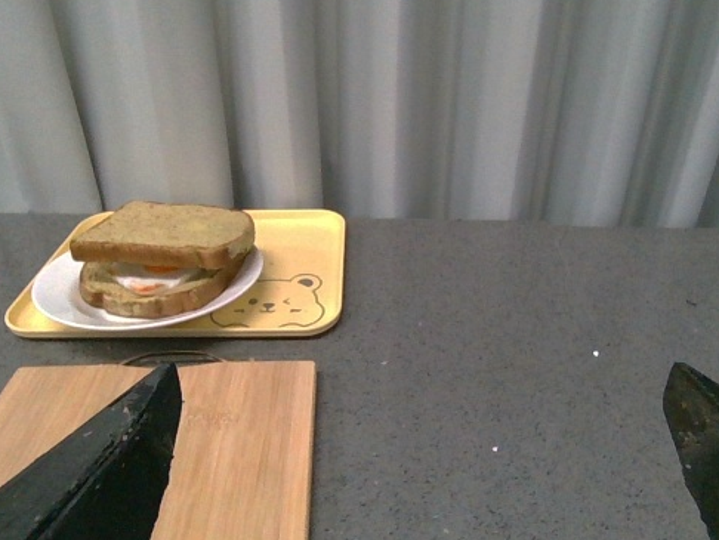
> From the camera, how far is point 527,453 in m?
0.423 metres
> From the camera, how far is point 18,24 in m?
0.596 metres
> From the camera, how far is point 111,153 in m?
0.701 metres
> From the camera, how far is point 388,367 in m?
0.499 metres
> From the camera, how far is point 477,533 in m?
0.372 metres
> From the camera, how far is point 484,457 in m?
0.421 metres
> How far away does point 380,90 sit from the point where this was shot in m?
0.658 metres
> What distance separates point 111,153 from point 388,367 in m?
0.440 metres
